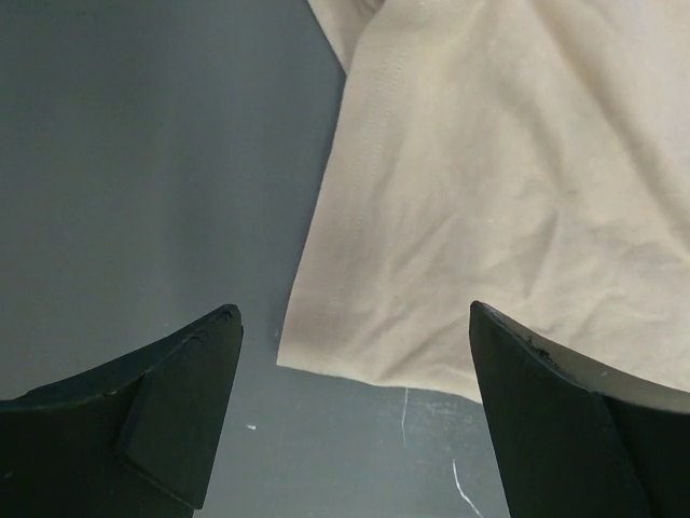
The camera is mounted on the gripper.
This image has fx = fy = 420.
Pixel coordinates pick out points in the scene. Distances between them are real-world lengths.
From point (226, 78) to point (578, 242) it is 0.189 m.
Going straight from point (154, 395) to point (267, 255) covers 0.117 m.
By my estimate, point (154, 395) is 0.087 m from the camera.
